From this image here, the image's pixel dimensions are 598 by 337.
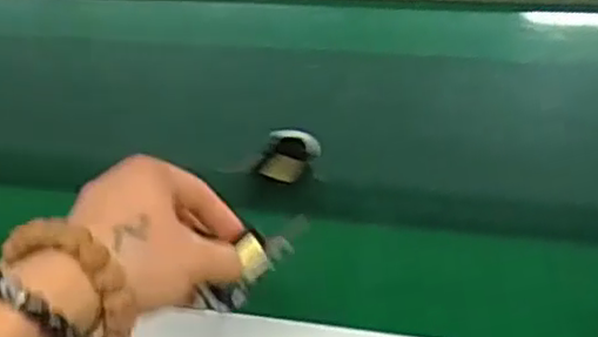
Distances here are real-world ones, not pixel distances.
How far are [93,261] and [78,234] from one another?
0.043 feet

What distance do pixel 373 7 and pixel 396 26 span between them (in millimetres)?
33

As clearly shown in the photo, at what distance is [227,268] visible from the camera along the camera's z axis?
37.7 cm

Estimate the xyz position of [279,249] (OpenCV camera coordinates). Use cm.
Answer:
(-1.1, 4.3, 39.6)

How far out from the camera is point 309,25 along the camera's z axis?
832mm

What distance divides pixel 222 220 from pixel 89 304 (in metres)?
0.124

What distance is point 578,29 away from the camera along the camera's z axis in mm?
716

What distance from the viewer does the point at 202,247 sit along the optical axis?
0.363m

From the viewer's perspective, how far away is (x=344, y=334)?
0.454 metres

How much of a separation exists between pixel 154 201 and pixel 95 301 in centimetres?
5.8

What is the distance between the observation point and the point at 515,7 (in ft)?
2.449

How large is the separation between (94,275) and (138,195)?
0.052m

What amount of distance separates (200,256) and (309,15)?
520 millimetres

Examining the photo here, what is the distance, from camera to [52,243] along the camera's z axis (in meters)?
0.310

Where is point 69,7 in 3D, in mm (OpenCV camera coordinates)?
(-286, -201, 918)

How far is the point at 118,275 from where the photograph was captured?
30.7 centimetres

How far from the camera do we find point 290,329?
45.8cm

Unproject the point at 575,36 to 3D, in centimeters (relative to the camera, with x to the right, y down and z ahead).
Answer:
(26.5, -12.6, 71.2)
